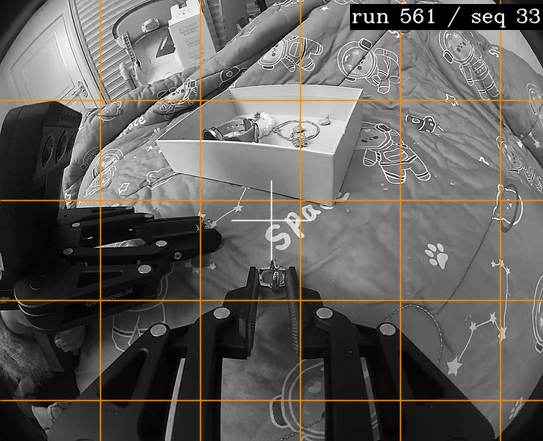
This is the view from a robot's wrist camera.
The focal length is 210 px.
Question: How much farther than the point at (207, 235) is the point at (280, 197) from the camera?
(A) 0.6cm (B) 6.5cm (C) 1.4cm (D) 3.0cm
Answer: (D)

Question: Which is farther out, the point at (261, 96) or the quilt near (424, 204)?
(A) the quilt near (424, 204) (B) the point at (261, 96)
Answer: (B)

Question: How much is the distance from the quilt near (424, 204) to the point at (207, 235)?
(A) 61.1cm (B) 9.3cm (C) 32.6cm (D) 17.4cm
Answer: (D)

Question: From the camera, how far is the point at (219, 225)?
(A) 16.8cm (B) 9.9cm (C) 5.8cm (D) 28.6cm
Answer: (A)

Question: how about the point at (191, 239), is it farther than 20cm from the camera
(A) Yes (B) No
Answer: (B)

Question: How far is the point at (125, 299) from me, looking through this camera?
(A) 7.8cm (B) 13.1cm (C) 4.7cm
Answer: (A)

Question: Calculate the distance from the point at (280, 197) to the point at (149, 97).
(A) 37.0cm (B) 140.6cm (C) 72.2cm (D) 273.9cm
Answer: (A)

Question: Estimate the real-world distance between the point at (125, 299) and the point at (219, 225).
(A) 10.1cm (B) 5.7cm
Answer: (A)

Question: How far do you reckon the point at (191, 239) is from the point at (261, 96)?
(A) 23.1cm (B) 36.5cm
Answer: (A)

